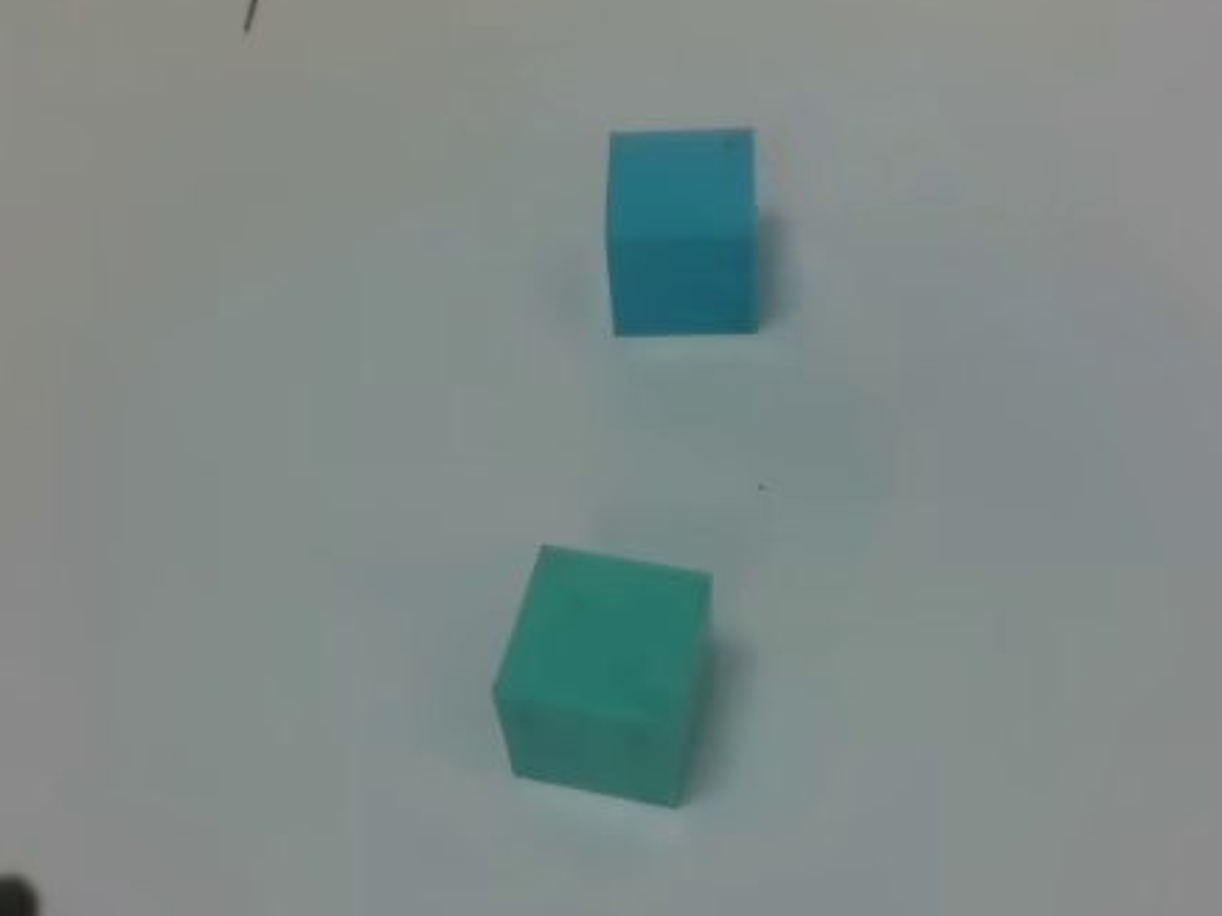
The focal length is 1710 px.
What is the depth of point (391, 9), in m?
0.58
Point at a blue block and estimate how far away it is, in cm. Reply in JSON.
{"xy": [681, 240], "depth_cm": 45.1}
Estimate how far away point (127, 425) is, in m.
0.47
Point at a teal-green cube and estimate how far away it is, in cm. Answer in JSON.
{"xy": [599, 687], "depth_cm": 36.3}
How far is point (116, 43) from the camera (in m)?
0.58
